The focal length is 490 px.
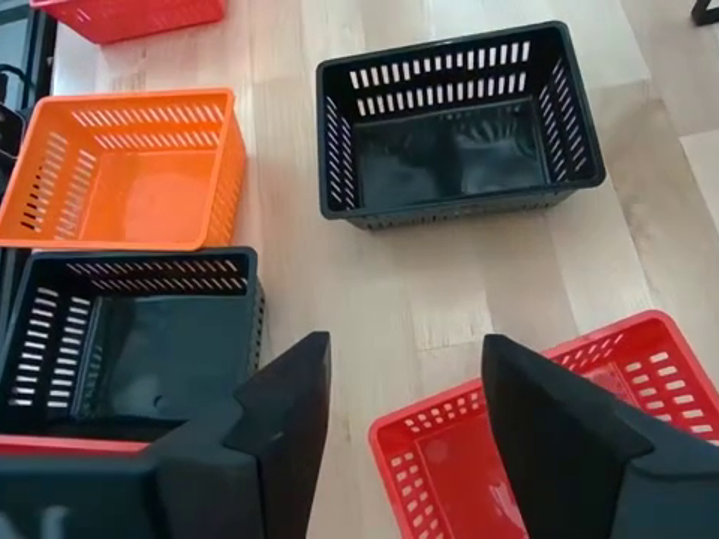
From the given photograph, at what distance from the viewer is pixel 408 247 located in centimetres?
33.0

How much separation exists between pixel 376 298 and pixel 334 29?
0.759 feet

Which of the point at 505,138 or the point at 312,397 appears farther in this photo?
the point at 505,138

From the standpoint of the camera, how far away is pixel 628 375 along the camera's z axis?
272 mm

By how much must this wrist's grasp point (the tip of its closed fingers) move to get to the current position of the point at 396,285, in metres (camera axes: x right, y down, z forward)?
(0.013, -0.008, 0.215)

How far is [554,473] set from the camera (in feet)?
0.24

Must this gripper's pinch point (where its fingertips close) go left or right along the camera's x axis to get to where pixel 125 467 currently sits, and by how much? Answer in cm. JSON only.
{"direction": "left", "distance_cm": 2.8}

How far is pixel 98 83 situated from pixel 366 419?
1.222 ft

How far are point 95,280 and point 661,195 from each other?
1.266 feet

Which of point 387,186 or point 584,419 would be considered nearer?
point 584,419

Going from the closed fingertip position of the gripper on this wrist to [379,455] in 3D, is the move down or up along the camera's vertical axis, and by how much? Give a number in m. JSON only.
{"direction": "down", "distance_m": 0.070}

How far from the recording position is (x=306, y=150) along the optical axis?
367 mm

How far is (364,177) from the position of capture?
35.0 centimetres

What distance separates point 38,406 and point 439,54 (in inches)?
13.70

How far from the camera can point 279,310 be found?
33.3cm

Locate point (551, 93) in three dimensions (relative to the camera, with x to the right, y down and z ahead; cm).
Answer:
(12.6, -11.6, 31.6)

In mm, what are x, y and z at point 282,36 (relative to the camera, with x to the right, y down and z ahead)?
(-65, -196, 407)

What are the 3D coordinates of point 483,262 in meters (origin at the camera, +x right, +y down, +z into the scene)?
(0.081, -0.004, 0.318)

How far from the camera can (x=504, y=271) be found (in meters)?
0.32

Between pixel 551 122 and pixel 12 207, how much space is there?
37.0 cm

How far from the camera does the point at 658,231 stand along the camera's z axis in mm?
305

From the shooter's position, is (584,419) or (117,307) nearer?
(584,419)

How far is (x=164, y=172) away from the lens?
1.266 ft

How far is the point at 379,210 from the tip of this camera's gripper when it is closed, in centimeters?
18.7

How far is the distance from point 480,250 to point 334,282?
100 mm
